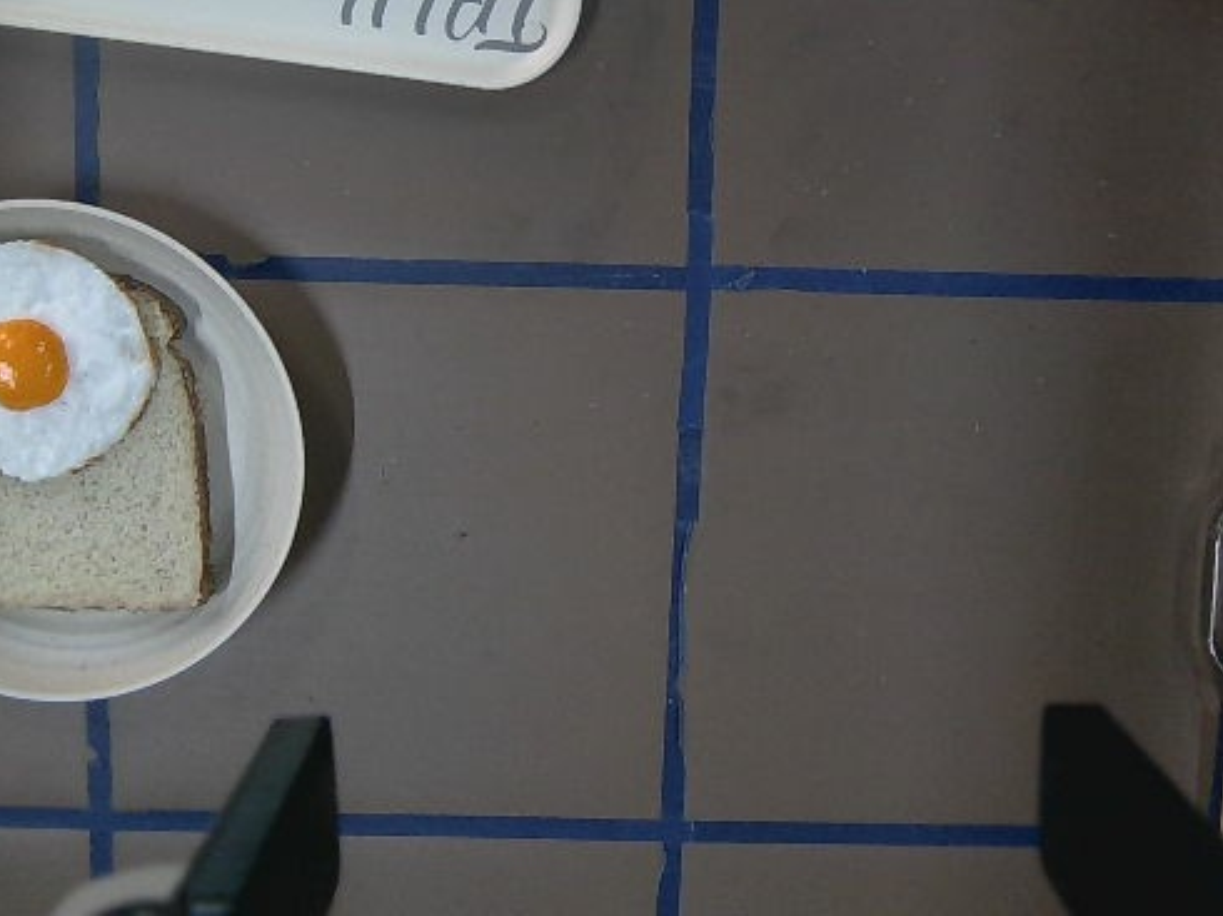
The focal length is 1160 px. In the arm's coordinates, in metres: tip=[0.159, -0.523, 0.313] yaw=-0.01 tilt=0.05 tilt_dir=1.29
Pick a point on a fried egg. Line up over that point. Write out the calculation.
Fried egg: pixel (31, 353)
Spot straight below the gripper: (615, 414)
Offset right in the image ≈ -0.220 m
Offset up in the image ≈ 0.034 m
Image right, in the arm's axes = (cos(yaw), sin(yaw)) = (cos(-0.01), sin(-0.01)) = (1.000, -0.010)
Image up, in the arm's axes = (-sin(yaw), cos(yaw)) = (0.010, 1.000)
Move = offset right × image right + offset up × image up = -0.220 × (1.000, -0.010) + 0.034 × (0.010, 1.000) = (-0.220, 0.036) m
Goal = tip + move = (0.159, -0.523) + (-0.220, 0.036) = (-0.061, -0.487) m
Length of the move = √((-0.220)² + 0.036²) = 0.223 m
Lined up to begin with (within 0.02 m)? 0.223 ≥ 0.02, so no
